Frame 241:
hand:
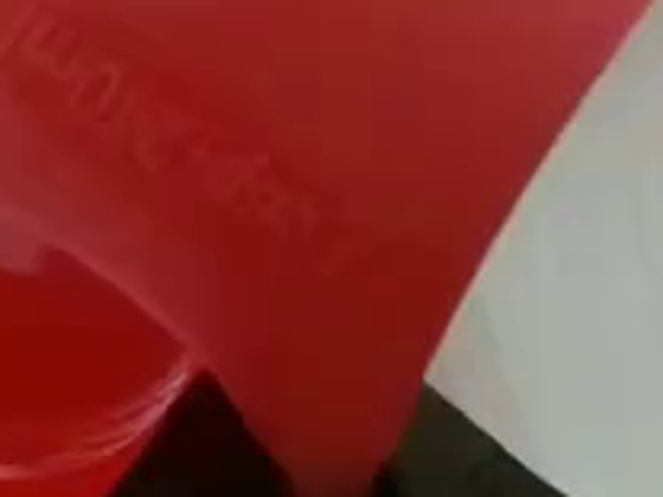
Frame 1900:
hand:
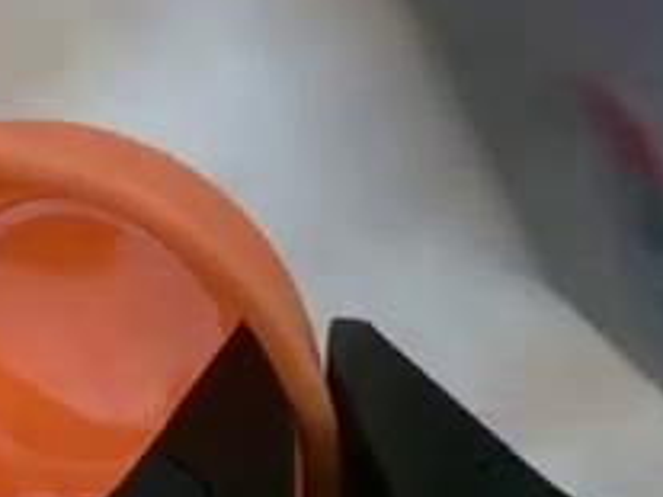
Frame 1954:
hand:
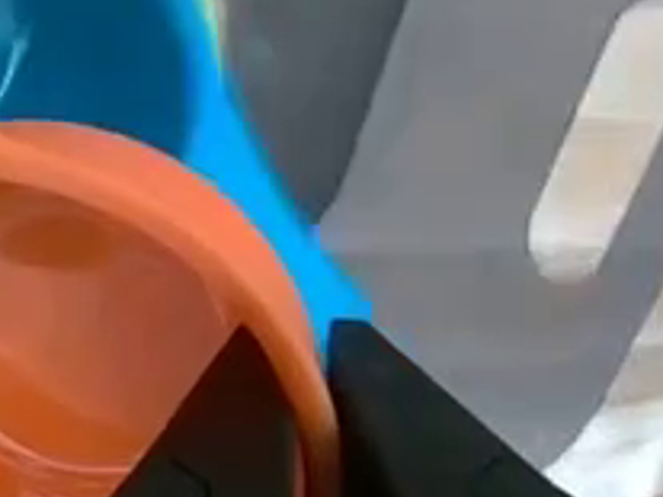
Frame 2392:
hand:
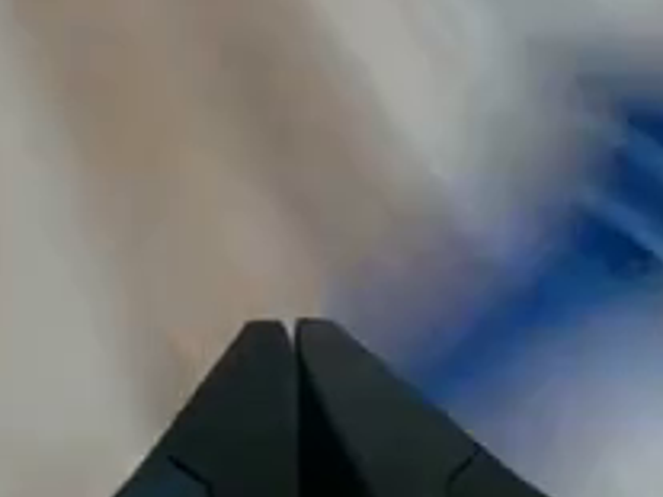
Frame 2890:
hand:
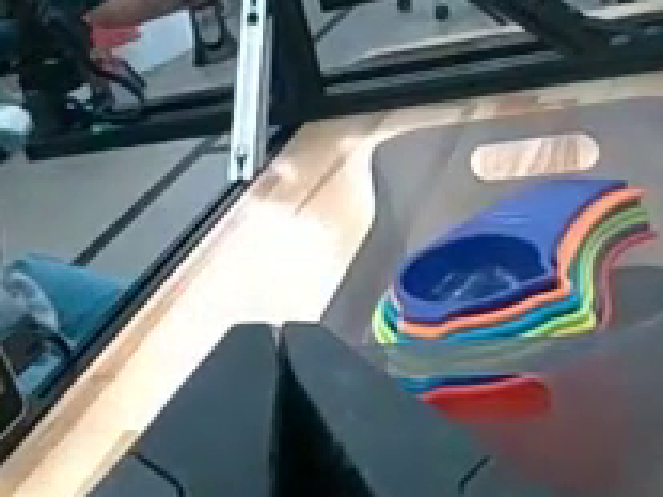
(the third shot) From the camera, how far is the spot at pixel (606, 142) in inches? Around 13.0 inches
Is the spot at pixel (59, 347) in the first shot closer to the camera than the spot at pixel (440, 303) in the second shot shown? Yes
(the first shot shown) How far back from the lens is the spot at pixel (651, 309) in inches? Around 5.2 inches
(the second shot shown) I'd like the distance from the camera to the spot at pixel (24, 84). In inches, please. Around 5.9 inches
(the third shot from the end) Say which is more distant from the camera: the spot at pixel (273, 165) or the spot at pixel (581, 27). The spot at pixel (581, 27)
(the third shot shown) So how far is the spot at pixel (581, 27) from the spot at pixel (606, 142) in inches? Around 2.0 inches
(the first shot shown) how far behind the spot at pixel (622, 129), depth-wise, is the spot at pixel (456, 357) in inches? Around 0.8 inches
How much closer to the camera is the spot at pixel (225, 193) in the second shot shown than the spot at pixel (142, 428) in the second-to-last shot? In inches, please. 2.5 inches
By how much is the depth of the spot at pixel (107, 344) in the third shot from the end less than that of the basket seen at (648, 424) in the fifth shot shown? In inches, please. 9.1 inches
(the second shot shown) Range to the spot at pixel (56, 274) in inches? Around 4.6 inches
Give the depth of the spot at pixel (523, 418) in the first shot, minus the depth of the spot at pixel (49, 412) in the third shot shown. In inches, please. 1.5 inches
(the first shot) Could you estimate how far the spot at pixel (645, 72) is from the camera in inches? Around 4.5 inches
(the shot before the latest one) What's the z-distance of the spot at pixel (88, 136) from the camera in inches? Around 10.0 inches
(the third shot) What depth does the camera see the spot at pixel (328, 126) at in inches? Around 9.9 inches
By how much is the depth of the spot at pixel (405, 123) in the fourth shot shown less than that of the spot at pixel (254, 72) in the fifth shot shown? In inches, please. 20.0 inches
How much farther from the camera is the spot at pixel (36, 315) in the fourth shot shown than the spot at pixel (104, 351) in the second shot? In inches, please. 4.9 inches
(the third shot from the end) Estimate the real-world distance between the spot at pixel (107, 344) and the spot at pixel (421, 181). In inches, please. Around 7.4 inches
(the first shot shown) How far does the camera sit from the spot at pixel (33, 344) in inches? Around 5.0 inches
